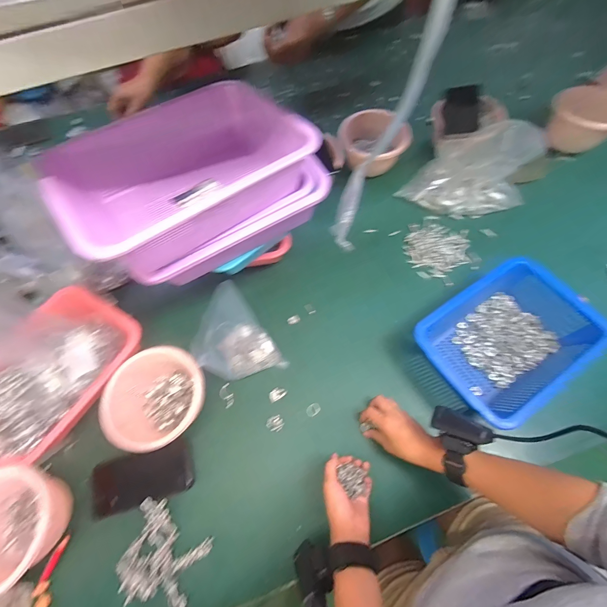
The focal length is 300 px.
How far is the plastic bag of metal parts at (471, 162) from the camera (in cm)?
64.4
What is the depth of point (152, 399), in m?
0.458
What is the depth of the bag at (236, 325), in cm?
55.8
